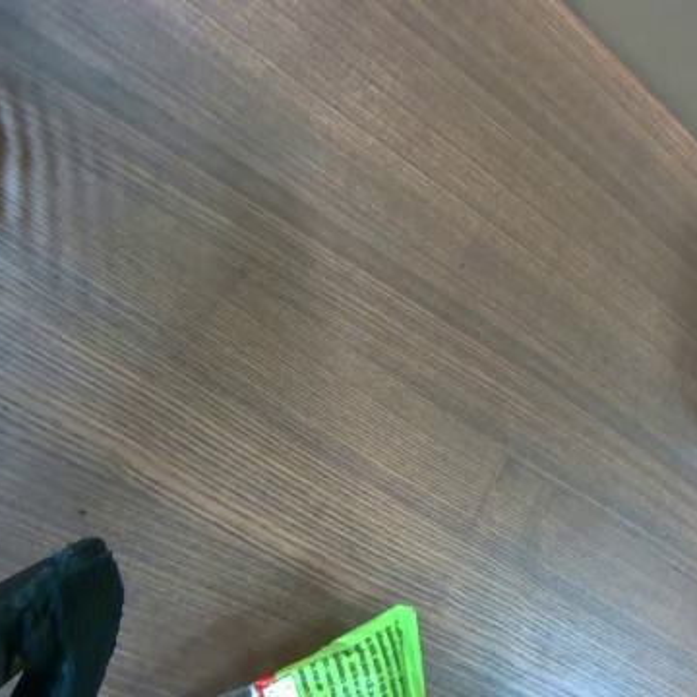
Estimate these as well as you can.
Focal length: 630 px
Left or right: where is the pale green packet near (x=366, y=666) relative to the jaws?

Left

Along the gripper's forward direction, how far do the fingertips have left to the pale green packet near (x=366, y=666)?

0.104 m

